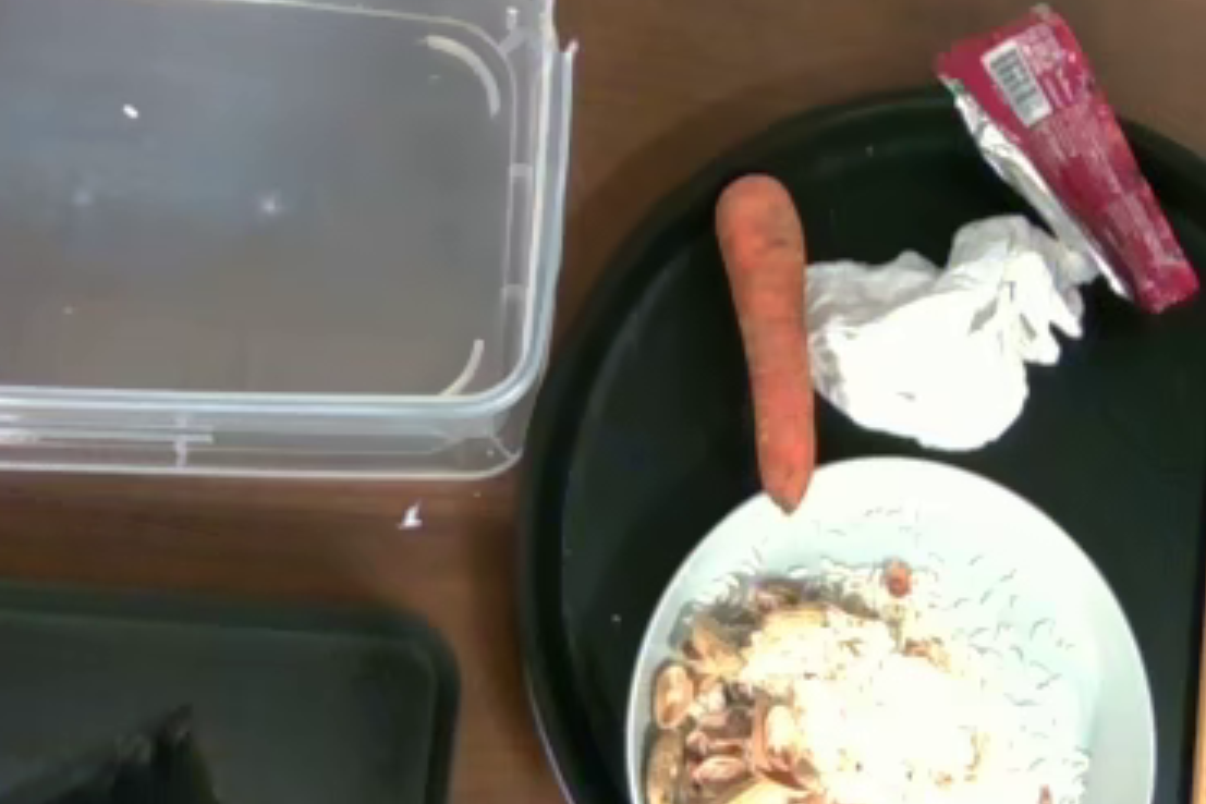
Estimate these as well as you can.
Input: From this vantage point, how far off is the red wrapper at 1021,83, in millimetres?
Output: 415 mm
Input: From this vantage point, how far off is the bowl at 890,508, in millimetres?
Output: 386 mm
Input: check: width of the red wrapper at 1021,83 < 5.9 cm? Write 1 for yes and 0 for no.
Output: 1
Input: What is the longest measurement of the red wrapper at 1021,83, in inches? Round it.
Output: 5 in
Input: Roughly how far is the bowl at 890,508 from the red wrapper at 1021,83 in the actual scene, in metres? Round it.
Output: 0.17 m
